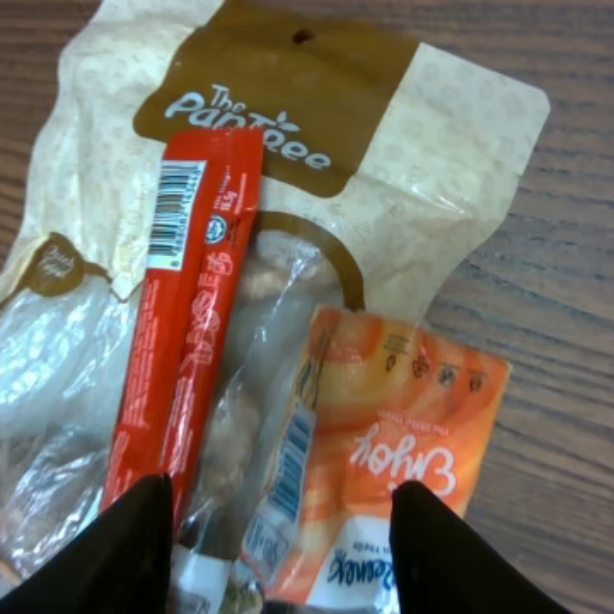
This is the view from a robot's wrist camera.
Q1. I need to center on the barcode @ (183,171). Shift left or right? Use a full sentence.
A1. Relative to the gripper, the barcode @ (183,171) is on the left.

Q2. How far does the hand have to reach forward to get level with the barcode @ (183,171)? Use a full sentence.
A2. The along-axis distance from the fingertips to the barcode @ (183,171) works out to 0.084 m.

